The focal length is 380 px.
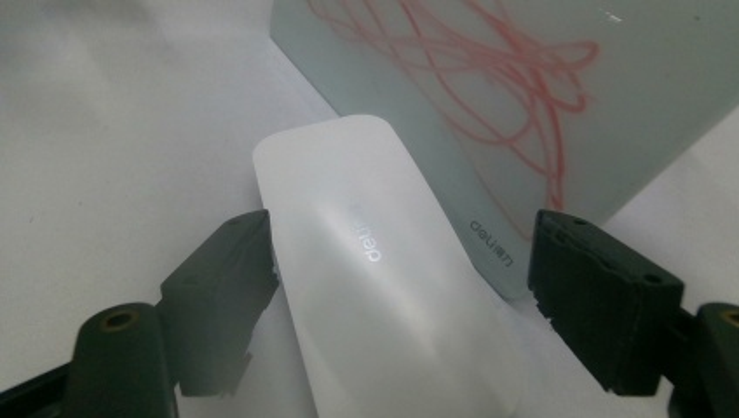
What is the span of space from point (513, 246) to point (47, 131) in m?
0.229

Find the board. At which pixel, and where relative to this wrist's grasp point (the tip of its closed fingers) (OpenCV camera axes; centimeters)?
[539, 86], offset (4.5, -4.5, 0.7)

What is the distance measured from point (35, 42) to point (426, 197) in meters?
0.262

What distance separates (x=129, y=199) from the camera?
0.170 m

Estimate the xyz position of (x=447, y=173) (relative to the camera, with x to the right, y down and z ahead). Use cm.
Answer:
(3.2, -1.4, 15.6)

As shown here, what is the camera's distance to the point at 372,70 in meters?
0.176

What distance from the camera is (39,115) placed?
19.7cm

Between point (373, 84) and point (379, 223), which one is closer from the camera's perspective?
point (379, 223)

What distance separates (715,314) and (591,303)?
0.017 metres

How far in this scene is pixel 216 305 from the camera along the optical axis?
0.215ft

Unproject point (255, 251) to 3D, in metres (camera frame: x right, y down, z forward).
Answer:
(-0.024, 0.009, 0.082)

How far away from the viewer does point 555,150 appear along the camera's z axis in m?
0.120

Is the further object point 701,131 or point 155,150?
point 155,150

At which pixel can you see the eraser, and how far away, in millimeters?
[366,288], 116 millimeters

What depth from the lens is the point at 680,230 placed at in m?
0.170

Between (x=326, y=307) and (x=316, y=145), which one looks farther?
(x=316, y=145)

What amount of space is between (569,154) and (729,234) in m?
0.117

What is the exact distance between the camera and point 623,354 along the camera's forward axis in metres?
0.064

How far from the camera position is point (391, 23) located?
0.527 ft
